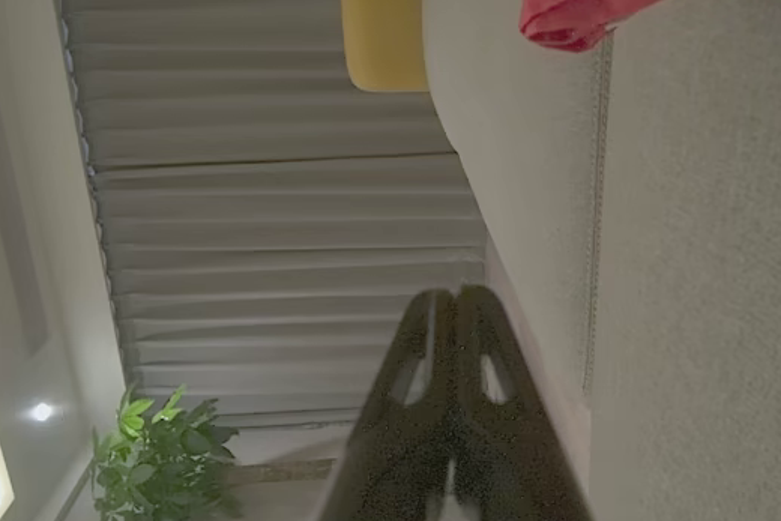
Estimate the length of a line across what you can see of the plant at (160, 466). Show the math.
Actual size: about 63.1 cm
Edge pixels: (119, 415), (201, 518)
Apparent size = sqrt((201 - 119)^2 + (518 - 415)^2) = 132 px
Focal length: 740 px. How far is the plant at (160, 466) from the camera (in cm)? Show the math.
Distance = focal length * actual size / apparent size = 740 * 63.1 / 132 = 353.7 cm
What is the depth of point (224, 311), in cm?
405.7
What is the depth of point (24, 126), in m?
3.610
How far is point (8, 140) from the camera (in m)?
3.529
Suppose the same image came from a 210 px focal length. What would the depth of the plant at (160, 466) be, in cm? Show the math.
Distance = focal length * actual size / apparent size = 210 * 63.1 / 132 = 100.4 cm
